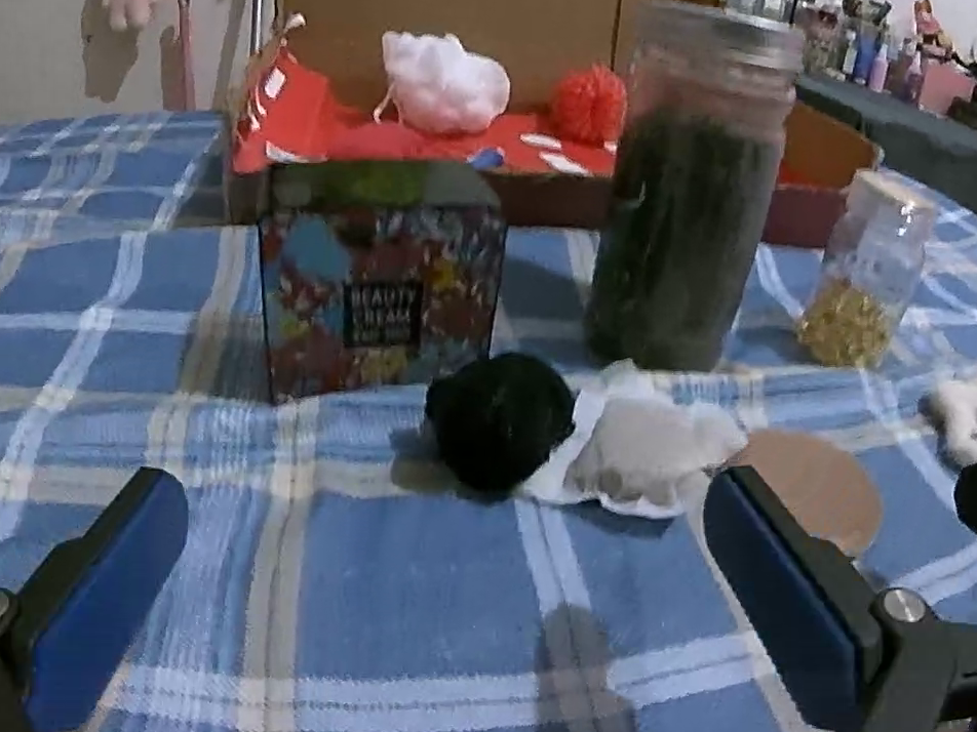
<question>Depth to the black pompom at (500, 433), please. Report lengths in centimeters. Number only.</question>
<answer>15.2</answer>
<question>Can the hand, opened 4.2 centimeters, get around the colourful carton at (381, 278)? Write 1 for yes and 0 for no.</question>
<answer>0</answer>
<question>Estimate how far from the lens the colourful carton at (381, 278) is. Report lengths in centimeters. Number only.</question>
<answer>17.2</answer>
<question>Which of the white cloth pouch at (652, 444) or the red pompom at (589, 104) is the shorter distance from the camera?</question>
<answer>white cloth pouch</answer>
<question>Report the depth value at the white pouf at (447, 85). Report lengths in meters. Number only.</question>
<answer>0.413</answer>
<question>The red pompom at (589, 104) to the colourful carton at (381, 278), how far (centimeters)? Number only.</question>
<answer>33.8</answer>
